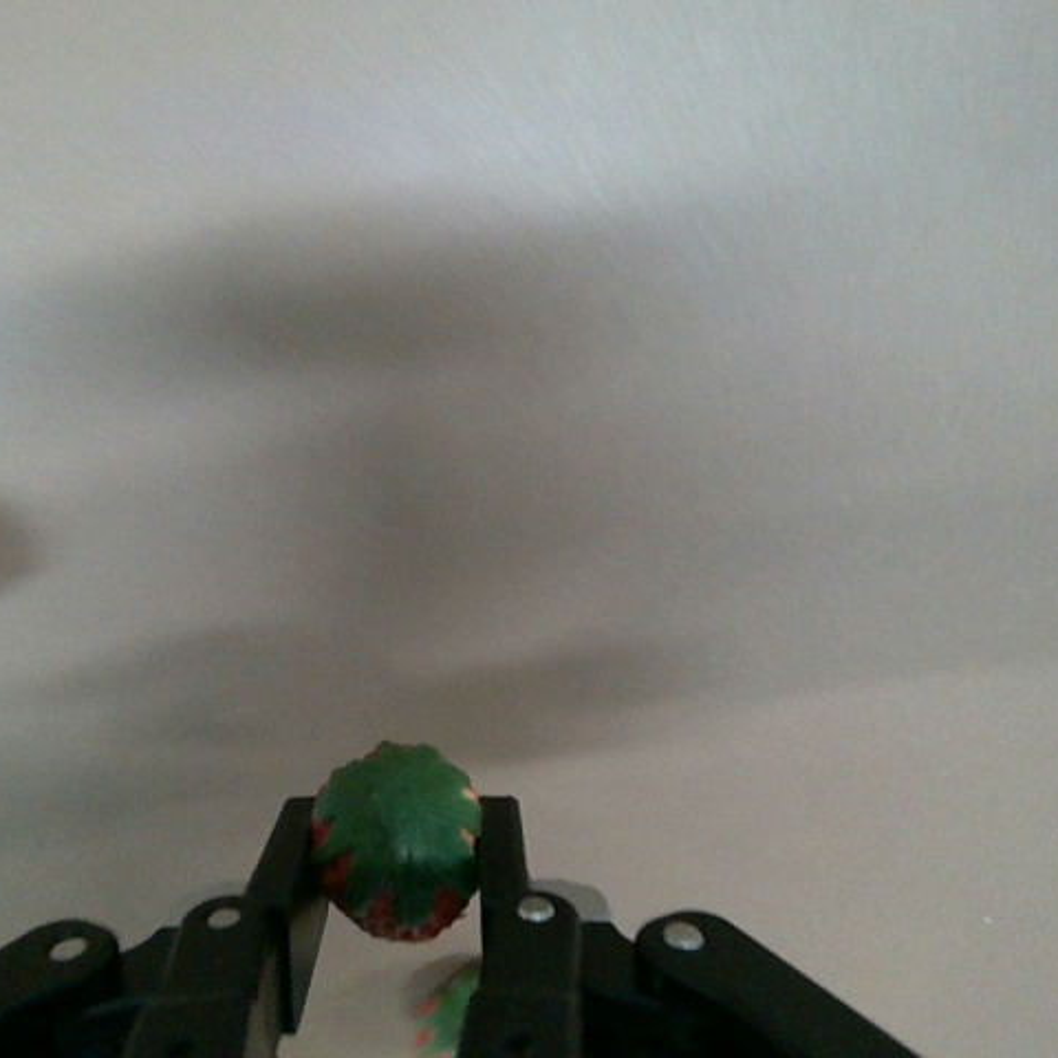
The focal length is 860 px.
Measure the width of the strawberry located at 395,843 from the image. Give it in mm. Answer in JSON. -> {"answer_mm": 27}
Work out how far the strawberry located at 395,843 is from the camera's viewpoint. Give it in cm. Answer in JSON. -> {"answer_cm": 13.5}
